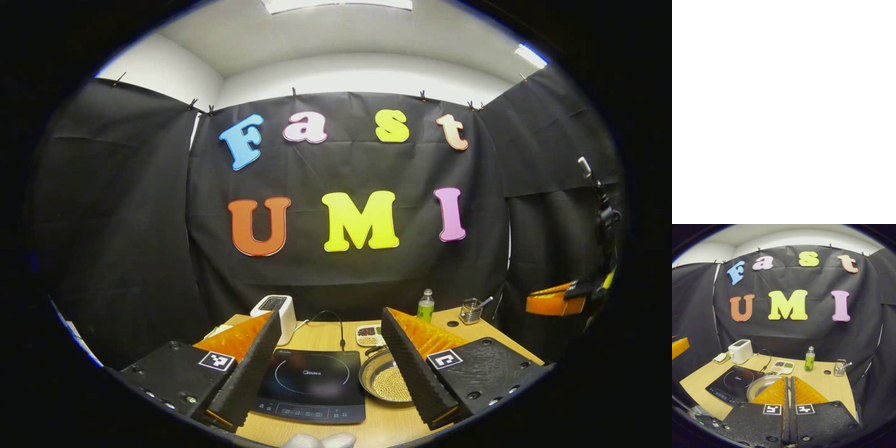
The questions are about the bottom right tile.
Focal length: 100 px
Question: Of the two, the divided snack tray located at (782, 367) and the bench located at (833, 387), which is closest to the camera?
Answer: bench

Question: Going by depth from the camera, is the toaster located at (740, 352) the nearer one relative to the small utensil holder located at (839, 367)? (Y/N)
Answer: N

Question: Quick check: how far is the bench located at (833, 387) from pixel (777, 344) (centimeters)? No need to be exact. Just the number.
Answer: 65

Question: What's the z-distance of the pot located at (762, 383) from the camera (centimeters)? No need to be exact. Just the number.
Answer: 48

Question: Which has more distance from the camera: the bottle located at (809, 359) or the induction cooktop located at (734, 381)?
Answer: bottle

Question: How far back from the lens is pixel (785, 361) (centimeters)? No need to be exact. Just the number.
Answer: 77

